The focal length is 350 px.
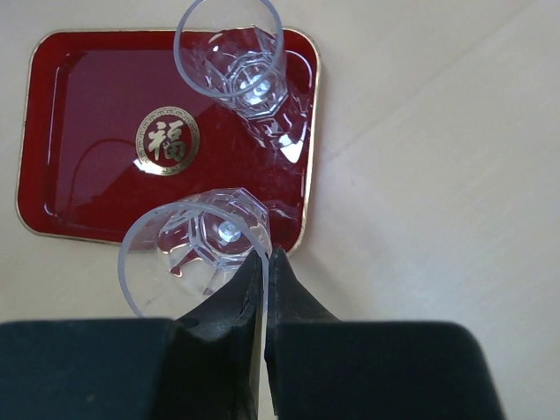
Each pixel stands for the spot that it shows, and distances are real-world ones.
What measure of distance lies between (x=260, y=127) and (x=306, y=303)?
195 mm

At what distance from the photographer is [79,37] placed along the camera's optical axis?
28.1 centimetres

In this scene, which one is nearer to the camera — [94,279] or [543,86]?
[543,86]

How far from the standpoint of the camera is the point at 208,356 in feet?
0.15

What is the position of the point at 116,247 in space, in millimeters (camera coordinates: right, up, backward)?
(-134, -31, -285)

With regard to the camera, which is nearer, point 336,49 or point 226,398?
point 226,398

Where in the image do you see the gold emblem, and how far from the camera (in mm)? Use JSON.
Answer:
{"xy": [167, 140], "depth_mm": 276}

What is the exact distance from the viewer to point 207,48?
256 mm

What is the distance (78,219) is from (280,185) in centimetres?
17.4

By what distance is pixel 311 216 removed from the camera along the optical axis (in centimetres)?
25.4

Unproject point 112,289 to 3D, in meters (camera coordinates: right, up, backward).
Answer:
(-0.137, -0.065, -0.284)

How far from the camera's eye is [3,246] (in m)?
0.31

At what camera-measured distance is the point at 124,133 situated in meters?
0.28

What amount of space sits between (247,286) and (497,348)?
0.21 meters

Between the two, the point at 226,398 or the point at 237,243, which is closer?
the point at 226,398

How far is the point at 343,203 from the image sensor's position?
25.0 centimetres

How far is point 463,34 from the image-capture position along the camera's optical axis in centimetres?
23.8

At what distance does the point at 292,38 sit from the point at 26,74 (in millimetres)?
241
